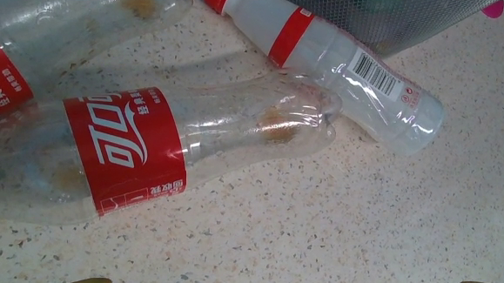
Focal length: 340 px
Question: Give your best guess for how wide the red label at 124,131 is. [m] Just the number.
Answer: 0.044

Question: From the camera, how far is the red label at 124,131, in m? Just the number.
Answer: 0.158

Question: Distance of the bottle at 401,116 from the lens, in m? Just the number.
Answer: 0.252

